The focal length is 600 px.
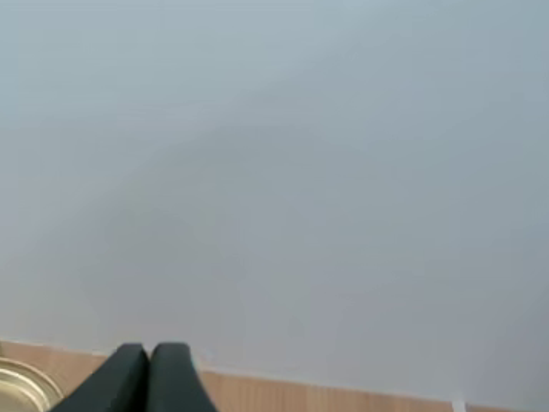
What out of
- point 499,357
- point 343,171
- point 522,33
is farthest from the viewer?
point 499,357

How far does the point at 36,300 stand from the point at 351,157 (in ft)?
1.14

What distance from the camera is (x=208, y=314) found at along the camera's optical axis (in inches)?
22.71

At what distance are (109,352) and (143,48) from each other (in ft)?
1.03

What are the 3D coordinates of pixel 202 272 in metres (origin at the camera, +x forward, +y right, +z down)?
(0.560, -0.069, 0.063)

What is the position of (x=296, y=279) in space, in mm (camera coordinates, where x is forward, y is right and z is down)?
(555, 19, 68)

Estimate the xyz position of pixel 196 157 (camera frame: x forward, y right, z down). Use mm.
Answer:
(516, -69, -42)

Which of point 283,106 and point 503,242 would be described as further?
point 503,242

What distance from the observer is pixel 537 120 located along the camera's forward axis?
482 mm

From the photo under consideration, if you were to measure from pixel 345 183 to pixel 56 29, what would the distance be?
0.901ft

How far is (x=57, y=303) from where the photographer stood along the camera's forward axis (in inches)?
23.15

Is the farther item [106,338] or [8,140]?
[106,338]

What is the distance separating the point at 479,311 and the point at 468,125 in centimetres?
17.3

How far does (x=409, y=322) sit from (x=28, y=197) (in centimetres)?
37.5

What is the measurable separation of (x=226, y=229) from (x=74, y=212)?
145 millimetres

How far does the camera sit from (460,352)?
22.39 inches

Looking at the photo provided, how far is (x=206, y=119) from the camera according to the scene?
0.50 meters

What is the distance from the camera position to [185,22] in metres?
0.47

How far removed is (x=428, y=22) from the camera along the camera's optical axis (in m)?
0.46

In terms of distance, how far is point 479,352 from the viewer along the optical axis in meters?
0.57

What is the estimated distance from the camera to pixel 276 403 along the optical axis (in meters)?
0.56

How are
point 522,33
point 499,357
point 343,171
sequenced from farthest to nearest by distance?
point 499,357 → point 343,171 → point 522,33

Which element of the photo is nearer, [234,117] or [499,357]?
[234,117]
